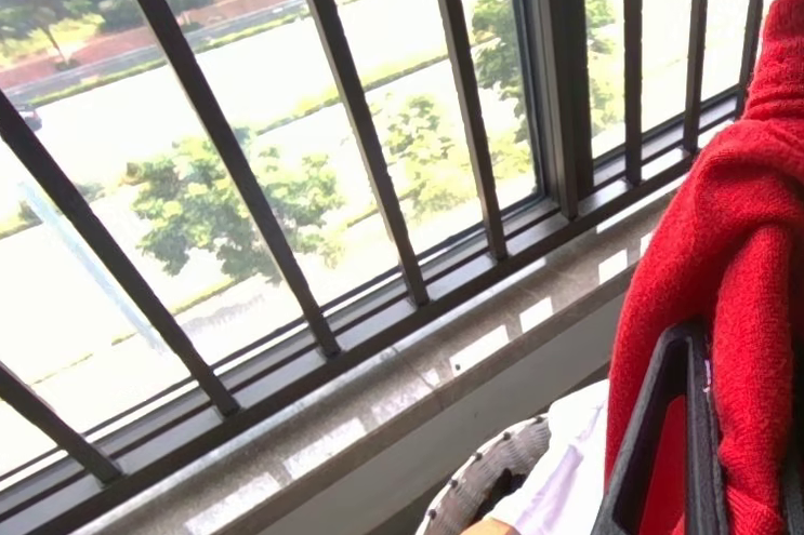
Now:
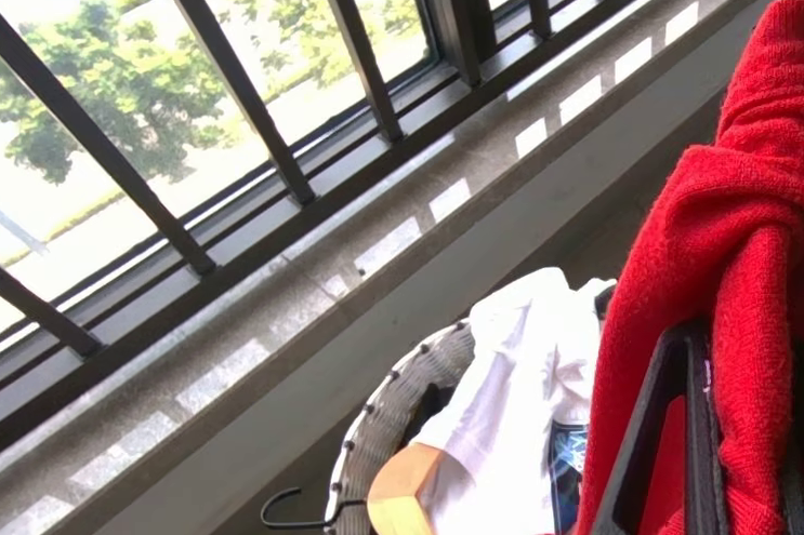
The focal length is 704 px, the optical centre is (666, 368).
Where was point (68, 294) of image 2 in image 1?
[225, 360]
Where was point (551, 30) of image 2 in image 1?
[641, 178]
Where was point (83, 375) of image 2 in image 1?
[219, 432]
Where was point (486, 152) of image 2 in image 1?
[574, 275]
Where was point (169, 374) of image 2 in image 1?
[286, 439]
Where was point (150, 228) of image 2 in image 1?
[297, 312]
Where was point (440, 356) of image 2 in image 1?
[518, 445]
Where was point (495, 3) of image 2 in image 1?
[596, 152]
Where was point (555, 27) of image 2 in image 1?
[645, 175]
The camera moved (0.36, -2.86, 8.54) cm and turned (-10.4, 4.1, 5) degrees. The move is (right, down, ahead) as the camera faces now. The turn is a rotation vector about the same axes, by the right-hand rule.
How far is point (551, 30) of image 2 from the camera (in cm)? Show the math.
In image 1: (641, 178)
Lens distortion: small
Corrected for the turn = (641, 178) rotated by (10.4, -4.1, -5) degrees = (563, 36)
Parallax in x = 563 - 551 = 12 px
Pixels from centre = 563 - 666 = -103 px
Depth = (focal length * move right - pixels from centre * move ahead) / parallax = (704 * 0.36 - (-103) * 8.54) / 12 = (253.44 - (-879.62)) / 12 = 1133.06 / 12 = 94.4 cm
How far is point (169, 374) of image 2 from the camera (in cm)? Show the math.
In image 1: (286, 439)
Lens distortion: small
Corrected for the turn = (286, 439) rotated by (10.4, -4.1, -5) degrees = (223, 348)
Parallax in x = 223 - 169 = 54 px
Pixels from centre = 223 - 666 = -443 px
Depth = (focal length * move right - pixels from centre * move ahead) / parallax = (704 * 0.36 - (-443) * 8.54) / 54 = (253.44 - (-3783.22)) / 54 = 4036.66 / 54 = 74.8 cm
